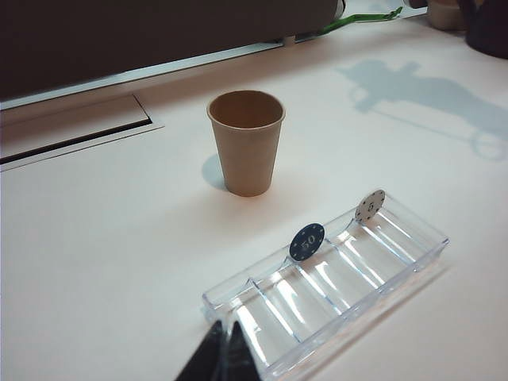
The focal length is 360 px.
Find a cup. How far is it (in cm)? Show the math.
Position in the image: (246, 117)
Edges: (240, 90), (265, 190)
Apparent span = sqrt((265 - 240)^2 + (190 - 90)^2) = 103 px
True span: about 10.6 cm
Distance from the camera = focal length * true span / apparent span = 360 * 10.6 / 103 = 37.0 cm
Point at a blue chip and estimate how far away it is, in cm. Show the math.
Position in the image: (307, 240)
Edges: (291, 257), (322, 226)
Apparent span = sqrt((322 - 291)^2 + (257 - 226)^2) = 44 px
True span: about 3.8 cm
Distance from the camera = focal length * true span / apparent span = 360 * 3.8 / 44 = 31.1 cm
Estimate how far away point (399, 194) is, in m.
0.390
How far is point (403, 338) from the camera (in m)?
0.272
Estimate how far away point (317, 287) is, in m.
0.301
